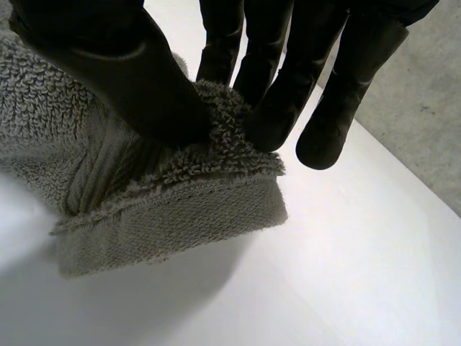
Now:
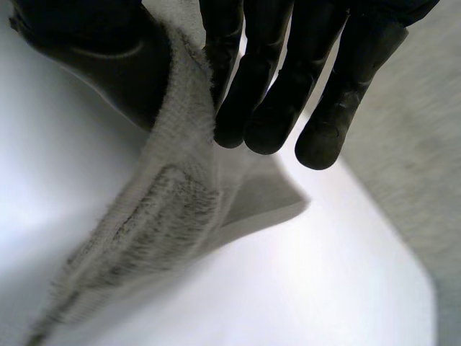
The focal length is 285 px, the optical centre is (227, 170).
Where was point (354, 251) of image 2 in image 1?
[390, 196]
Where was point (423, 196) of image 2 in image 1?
[443, 136]
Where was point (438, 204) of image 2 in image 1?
[459, 141]
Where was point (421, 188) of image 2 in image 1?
[439, 129]
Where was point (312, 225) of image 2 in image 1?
[346, 173]
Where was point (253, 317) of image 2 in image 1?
[319, 259]
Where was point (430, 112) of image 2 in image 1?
[438, 48]
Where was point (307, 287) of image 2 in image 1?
[359, 228]
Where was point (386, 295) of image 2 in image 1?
[430, 235]
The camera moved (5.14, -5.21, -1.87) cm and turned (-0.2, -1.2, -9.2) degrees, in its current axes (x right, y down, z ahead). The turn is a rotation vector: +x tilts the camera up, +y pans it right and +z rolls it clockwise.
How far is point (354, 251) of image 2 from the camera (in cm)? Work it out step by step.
In image 1: (390, 196)
Lens distortion: small
Without the rotation = (390, 196) rotated by (0.2, 1.2, 9.2) degrees = (392, 222)
Parallax in x = 392 − 354 = 38 px
Pixels from centre = 392 − 227 = 165 px
Depth = (focal length × move right − pixels from centre × move ahead) ÷ parallax = (285 × 5.14 − 165 × (-1.87)) ÷ 38 = (1464.9 − (-308.55)) ÷ 38 = 1773.45 ÷ 38 = 46.7 cm
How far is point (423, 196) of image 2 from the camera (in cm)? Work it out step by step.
In image 1: (443, 136)
Lens distortion: small
Without the rotation = (443, 136) rotated by (0.2, 1.2, 9.2) degrees = (455, 170)
Parallax in x = 455 − 423 = 32 px
Pixels from centre = 455 − 227 = 228 px
Depth = (focal length × move right − pixels from centre × move ahead) ÷ parallax = (285 × 5.14 − 228 × (-1.87)) ÷ 32 = (1464.9 − (-426.36)) ÷ 32 = 1891.26 ÷ 32 = 59.1 cm
